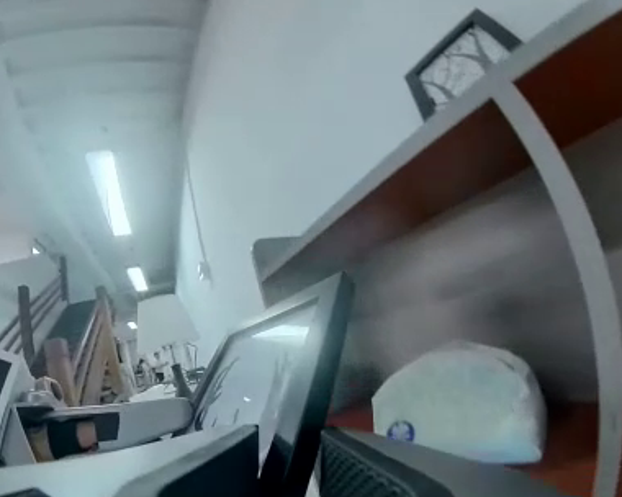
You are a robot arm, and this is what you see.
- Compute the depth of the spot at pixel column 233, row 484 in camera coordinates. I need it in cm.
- about 6.0 cm
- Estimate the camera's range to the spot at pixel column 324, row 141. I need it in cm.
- about 40.6 cm
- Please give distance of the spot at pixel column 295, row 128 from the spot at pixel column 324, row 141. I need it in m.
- about 0.106 m
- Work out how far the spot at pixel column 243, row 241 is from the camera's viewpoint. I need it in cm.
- about 78.2 cm
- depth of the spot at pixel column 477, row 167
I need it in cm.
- about 16.4 cm
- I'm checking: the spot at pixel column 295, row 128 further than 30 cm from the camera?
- yep
